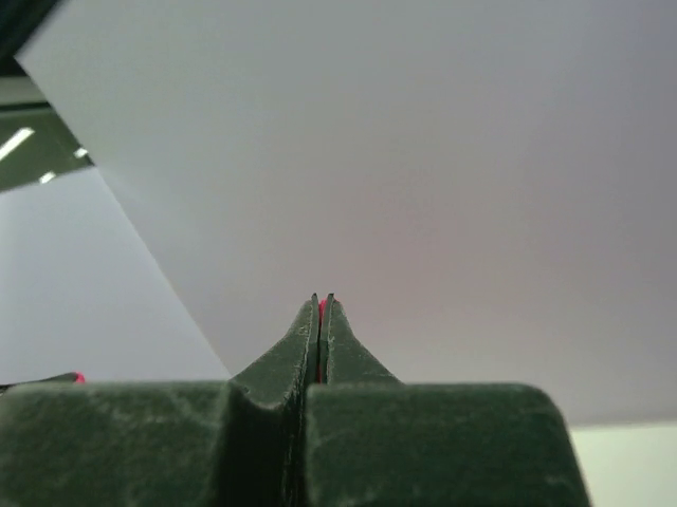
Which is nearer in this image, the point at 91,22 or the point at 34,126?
the point at 91,22

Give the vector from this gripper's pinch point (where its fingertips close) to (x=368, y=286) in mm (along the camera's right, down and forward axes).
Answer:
(62, 45, 713)

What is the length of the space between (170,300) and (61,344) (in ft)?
0.937

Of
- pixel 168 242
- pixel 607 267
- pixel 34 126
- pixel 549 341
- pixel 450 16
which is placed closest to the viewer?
pixel 450 16

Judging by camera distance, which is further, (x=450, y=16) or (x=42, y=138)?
(x=42, y=138)

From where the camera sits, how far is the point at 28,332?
2.624 ft

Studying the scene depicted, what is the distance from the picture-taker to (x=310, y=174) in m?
0.799

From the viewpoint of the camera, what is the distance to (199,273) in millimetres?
1026

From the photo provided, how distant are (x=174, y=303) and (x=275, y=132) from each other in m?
0.570

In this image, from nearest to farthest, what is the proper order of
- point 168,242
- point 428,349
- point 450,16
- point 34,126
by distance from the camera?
1. point 450,16
2. point 428,349
3. point 168,242
4. point 34,126

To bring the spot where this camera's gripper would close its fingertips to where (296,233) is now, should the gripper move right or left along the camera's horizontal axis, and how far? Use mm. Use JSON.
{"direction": "left", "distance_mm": 87}

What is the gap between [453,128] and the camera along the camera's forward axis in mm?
671

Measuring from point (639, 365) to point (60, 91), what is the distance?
135.1 centimetres

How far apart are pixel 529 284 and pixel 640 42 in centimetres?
39.3

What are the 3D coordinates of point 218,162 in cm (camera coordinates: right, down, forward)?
(-25.5, -19.5, 86.1)

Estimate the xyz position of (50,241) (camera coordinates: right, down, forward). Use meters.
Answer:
(-0.630, -0.031, 0.889)

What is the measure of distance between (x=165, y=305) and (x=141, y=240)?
7.13 inches

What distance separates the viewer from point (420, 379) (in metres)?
0.922

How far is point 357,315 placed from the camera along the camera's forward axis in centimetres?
90.3

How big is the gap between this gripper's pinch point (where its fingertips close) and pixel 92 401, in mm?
116

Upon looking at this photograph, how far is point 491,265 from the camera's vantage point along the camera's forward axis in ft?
2.462

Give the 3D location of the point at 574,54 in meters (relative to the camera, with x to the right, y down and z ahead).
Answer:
(0.326, -0.281, 0.573)

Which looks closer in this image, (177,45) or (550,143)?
(550,143)

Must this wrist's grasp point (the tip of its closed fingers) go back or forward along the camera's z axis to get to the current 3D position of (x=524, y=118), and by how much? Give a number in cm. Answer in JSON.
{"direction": "forward", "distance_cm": 47.9}

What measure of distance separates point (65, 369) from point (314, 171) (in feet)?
2.115

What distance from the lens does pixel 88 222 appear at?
96.7 cm

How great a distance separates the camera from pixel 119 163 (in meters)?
0.971
